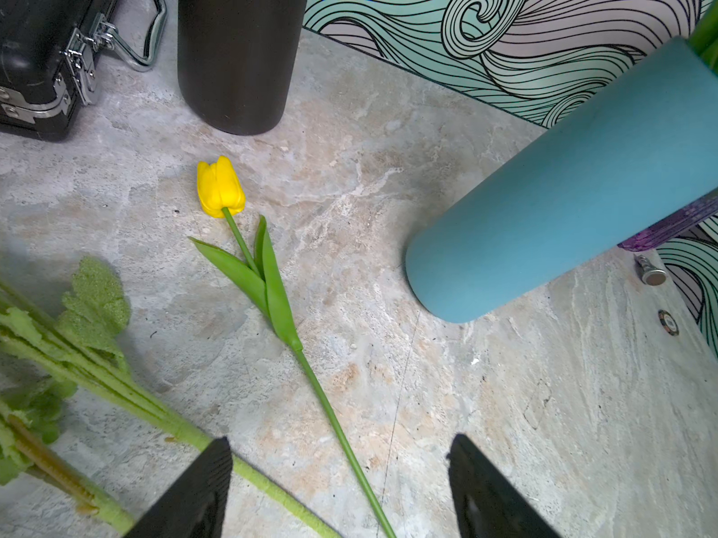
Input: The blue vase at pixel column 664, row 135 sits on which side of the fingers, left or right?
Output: right
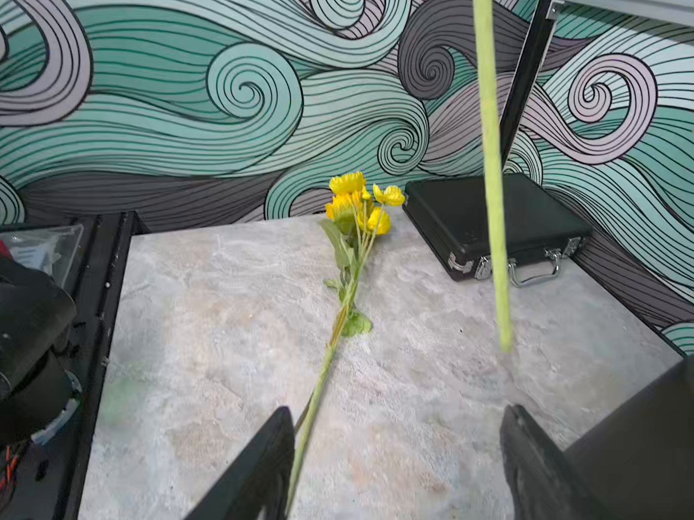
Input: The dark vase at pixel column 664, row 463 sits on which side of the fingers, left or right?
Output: right
